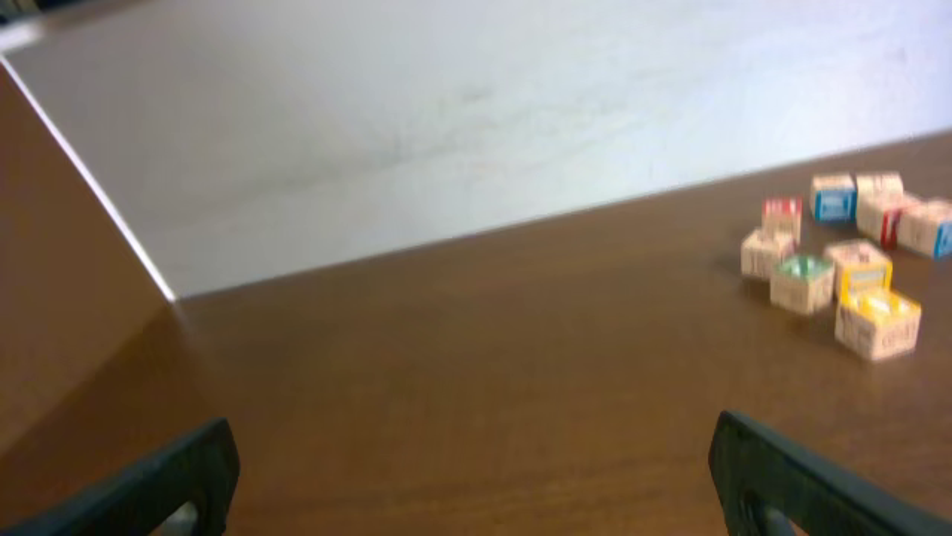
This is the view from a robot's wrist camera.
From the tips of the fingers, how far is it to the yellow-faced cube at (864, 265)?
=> About 366 millimeters from the yellow-faced cube at (864, 265).
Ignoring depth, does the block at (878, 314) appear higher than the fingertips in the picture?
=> Yes.
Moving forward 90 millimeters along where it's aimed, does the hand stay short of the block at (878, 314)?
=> yes
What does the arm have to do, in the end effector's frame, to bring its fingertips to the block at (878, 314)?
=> The gripper should go 246 millimeters right, 82 millimeters down and 181 millimeters forward.
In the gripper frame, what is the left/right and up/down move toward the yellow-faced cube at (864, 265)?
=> You'd move 272 millimeters right and 74 millimeters down.
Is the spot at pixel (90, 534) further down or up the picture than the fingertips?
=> In the picture, the spot at pixel (90, 534) appears further down.
